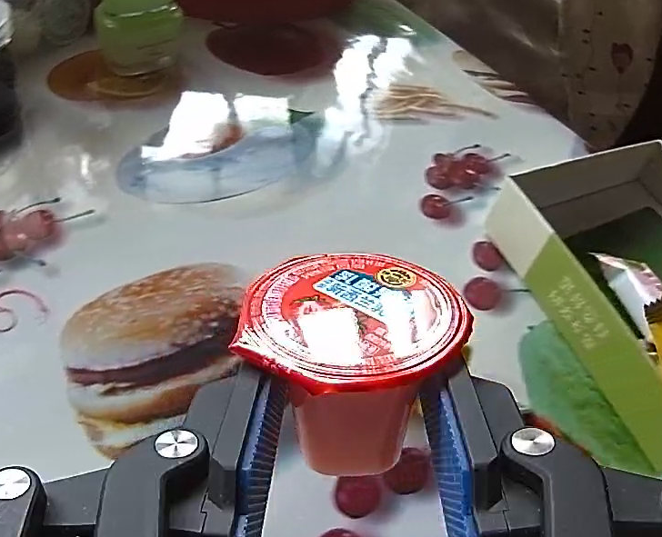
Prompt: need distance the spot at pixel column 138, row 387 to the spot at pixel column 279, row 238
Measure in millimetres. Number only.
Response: 98

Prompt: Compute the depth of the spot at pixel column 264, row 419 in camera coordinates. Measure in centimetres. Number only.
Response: 9.2

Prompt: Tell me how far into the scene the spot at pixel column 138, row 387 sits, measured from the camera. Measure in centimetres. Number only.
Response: 20.3

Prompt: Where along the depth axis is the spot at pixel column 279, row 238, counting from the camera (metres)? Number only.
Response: 0.263

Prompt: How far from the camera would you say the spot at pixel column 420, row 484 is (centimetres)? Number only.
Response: 19.8

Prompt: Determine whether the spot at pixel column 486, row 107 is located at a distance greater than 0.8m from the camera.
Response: No.

